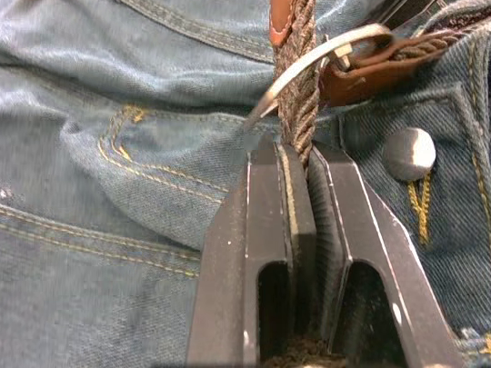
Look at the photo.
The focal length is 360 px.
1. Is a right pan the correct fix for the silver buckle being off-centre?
yes
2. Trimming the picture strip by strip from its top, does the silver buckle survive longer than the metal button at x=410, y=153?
no
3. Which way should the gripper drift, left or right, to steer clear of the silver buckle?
left
